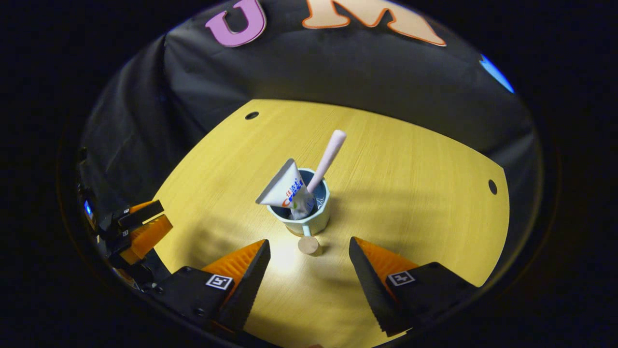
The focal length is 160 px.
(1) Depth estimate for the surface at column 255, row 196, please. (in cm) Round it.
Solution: 34
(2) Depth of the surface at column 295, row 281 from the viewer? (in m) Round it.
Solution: 0.22
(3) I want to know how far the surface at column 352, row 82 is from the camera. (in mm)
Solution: 381
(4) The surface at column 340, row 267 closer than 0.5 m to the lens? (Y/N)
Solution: Y
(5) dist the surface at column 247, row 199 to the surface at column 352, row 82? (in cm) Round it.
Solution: 49
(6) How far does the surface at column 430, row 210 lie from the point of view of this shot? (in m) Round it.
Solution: 0.26
